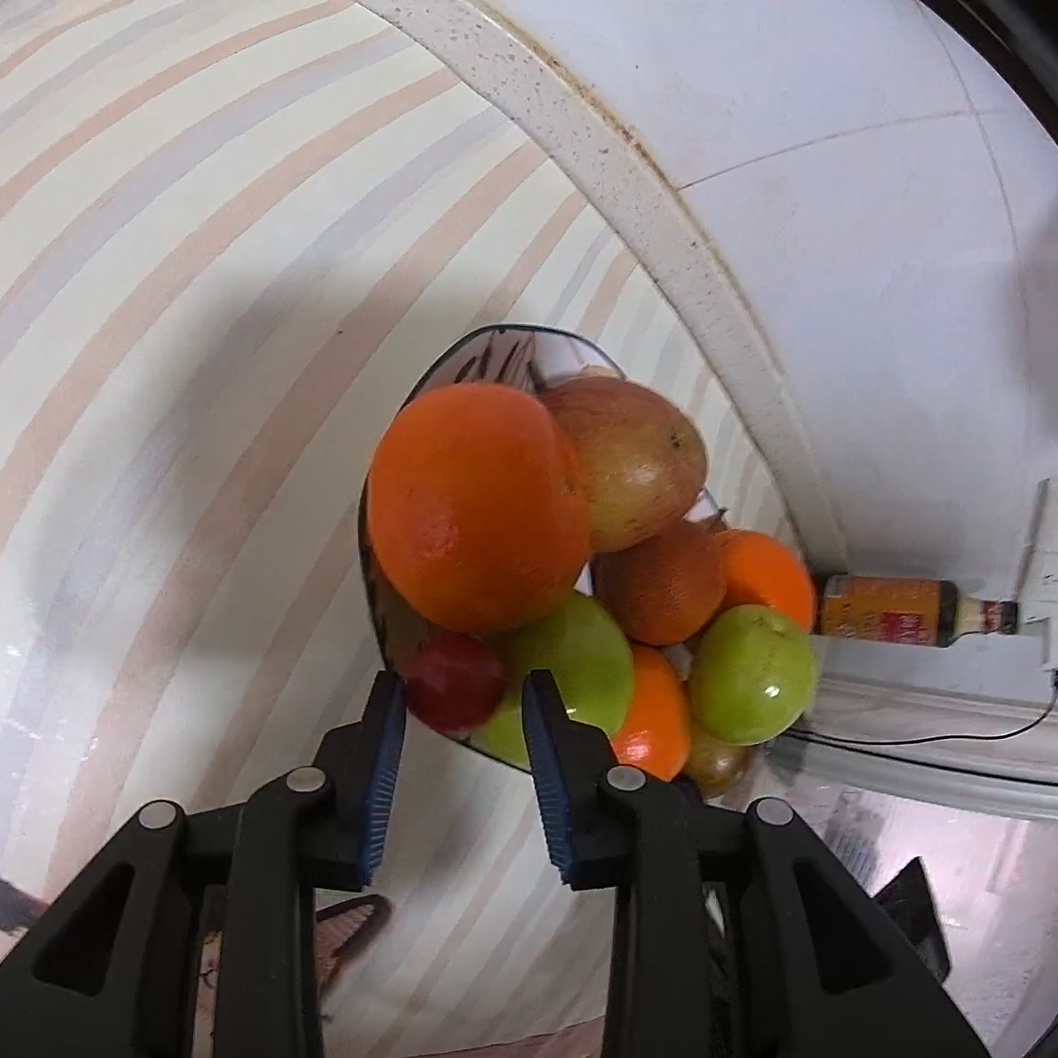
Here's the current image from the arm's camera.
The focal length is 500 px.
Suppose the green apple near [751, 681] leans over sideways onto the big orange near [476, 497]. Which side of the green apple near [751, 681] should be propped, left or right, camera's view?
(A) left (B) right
(A) left
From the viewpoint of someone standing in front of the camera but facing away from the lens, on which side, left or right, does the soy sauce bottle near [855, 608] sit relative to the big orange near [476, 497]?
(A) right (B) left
(A) right
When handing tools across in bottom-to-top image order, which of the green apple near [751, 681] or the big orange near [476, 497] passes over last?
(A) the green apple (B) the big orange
(B) the big orange
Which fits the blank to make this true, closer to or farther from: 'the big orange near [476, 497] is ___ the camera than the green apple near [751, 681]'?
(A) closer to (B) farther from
(A) closer to
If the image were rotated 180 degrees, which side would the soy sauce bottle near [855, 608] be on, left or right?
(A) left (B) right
(A) left
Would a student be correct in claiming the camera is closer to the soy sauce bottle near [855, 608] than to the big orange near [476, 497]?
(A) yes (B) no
(B) no
